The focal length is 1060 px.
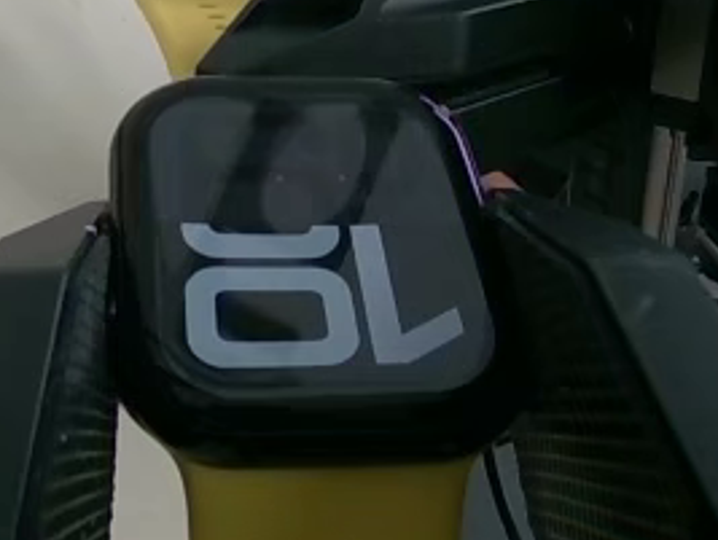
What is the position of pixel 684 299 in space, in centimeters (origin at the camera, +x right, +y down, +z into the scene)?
(2.2, 0.2, 7.8)

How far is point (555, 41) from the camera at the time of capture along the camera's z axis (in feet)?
0.435

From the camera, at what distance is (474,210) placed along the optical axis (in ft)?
0.322

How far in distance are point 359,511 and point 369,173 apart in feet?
0.097

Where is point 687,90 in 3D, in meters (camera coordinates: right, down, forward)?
(0.044, -0.025, 0.149)

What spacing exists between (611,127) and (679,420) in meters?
0.094

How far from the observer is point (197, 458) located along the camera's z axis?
84mm

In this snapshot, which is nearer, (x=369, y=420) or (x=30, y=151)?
(x=369, y=420)

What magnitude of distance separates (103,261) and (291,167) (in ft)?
0.063

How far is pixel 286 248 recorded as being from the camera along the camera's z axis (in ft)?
0.301

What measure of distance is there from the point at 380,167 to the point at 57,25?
20.0 cm

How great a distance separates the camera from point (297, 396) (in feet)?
0.273

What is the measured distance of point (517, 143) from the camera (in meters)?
0.137

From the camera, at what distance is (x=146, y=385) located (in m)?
0.083

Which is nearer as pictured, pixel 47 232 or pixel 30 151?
pixel 47 232

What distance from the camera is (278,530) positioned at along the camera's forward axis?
3.49 inches

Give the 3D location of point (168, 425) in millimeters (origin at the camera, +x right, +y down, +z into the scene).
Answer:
(-15, 12, 83)

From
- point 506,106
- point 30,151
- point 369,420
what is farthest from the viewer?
point 30,151

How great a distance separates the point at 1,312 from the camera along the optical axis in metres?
0.075

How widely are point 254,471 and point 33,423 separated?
0.024 m

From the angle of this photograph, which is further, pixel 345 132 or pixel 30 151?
pixel 30 151

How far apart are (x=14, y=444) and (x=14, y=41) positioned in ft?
0.682

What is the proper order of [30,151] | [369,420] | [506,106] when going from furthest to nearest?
1. [30,151]
2. [506,106]
3. [369,420]
